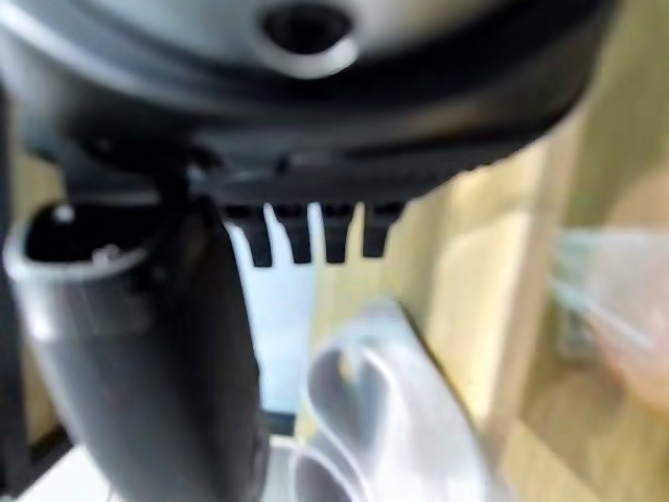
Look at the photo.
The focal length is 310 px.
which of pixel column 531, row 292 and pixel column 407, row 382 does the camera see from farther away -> pixel column 407, row 382
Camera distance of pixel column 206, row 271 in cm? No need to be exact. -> ~7 cm
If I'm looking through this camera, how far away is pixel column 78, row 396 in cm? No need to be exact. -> ~6 cm
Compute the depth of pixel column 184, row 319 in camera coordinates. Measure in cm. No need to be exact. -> ~6 cm
